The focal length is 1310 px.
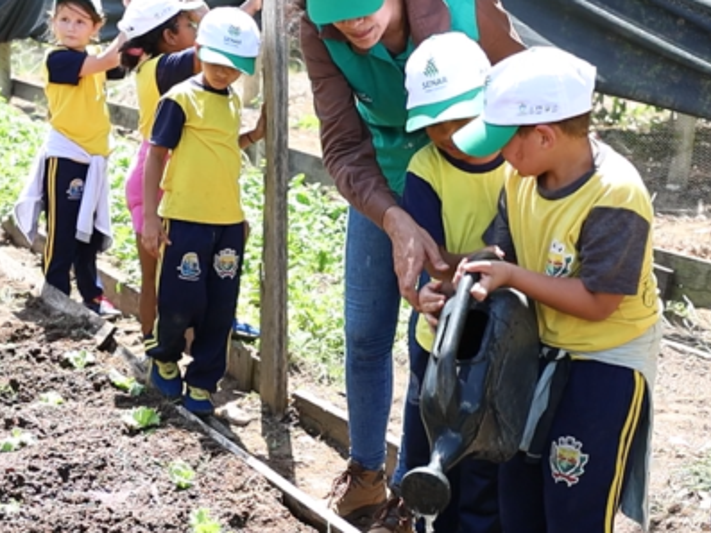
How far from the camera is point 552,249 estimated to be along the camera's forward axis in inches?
113

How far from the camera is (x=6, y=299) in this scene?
21.5 ft

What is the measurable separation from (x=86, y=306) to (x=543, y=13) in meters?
2.53

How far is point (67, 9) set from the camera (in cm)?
604

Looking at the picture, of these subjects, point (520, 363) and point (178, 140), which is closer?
point (520, 363)

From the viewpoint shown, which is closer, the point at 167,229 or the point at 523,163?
the point at 523,163

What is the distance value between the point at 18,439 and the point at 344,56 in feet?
6.81

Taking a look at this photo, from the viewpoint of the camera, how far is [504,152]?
2.85 m

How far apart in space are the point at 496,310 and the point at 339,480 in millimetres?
1388

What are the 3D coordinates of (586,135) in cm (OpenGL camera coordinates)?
(51, 29, -288)

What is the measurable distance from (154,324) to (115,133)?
683cm

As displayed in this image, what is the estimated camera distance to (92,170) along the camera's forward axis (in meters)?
6.26

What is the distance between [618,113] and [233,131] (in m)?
5.45

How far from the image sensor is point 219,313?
4.93 meters

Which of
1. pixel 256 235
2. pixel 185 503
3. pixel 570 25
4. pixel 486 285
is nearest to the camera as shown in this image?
pixel 486 285

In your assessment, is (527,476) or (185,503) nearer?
(527,476)

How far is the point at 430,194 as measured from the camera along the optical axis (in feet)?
10.4

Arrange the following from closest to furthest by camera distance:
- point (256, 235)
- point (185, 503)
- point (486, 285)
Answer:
point (486, 285) → point (185, 503) → point (256, 235)

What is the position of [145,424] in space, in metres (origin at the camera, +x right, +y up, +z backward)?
(-0.77, -0.58, -4.81)

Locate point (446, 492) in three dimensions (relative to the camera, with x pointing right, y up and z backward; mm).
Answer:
(187, -464, -2677)

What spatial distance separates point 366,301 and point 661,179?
495cm

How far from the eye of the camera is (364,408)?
3.87 metres

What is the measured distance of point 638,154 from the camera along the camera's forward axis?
8605 millimetres
